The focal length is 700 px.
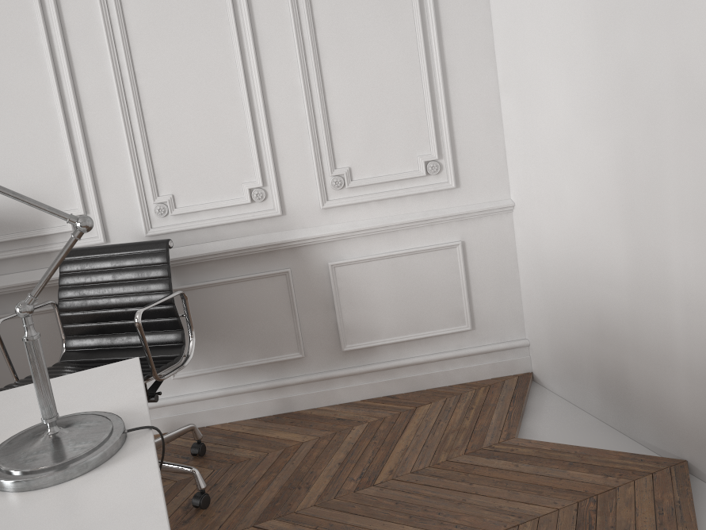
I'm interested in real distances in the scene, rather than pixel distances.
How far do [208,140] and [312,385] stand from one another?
1.18 metres

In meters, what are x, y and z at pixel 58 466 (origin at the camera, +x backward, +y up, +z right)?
(-1.33, -0.38, -0.55)

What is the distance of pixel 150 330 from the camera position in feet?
8.75

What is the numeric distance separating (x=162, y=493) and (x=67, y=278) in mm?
1698

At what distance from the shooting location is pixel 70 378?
185cm

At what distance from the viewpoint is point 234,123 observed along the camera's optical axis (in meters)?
2.89

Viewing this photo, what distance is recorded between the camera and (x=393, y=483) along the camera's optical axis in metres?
2.54

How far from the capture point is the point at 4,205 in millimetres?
2895

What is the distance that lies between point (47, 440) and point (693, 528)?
178 cm

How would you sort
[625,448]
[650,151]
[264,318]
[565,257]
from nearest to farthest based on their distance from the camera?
[650,151] → [625,448] → [565,257] → [264,318]

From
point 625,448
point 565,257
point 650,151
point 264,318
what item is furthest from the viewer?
point 264,318

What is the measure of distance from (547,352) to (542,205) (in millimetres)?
662

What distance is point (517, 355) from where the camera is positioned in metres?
3.22

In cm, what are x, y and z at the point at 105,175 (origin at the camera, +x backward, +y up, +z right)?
(-290, 37, -104)

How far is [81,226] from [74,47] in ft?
5.72

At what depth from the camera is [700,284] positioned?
217 cm

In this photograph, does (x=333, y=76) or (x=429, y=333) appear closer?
(x=333, y=76)

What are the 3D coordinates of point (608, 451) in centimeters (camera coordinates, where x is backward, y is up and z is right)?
(-254, -65, 90)

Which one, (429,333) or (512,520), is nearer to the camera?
(512,520)

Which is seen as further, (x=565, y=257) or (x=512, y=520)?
(x=565, y=257)

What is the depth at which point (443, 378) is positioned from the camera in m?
3.21

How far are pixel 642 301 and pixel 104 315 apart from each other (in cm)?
196

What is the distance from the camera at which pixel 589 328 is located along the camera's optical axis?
2.75 m
